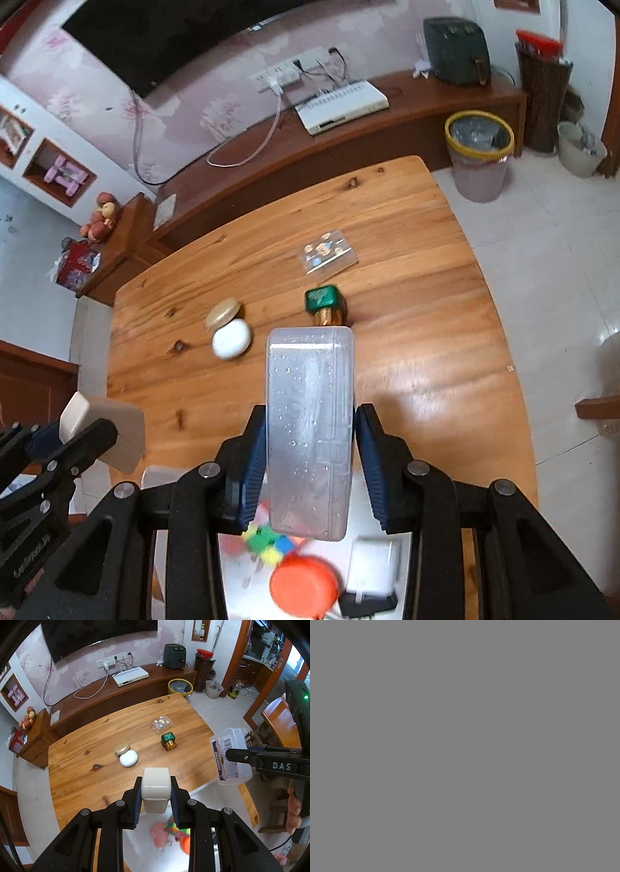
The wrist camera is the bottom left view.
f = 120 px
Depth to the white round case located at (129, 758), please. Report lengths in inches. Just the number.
13.0
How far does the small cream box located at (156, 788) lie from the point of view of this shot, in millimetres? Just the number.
93
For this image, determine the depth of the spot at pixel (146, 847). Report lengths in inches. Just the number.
9.4
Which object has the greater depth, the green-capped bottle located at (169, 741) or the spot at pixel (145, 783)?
green-capped bottle located at (169, 741)
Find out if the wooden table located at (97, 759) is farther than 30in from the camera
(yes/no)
No
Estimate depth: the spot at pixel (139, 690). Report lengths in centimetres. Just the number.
103.7
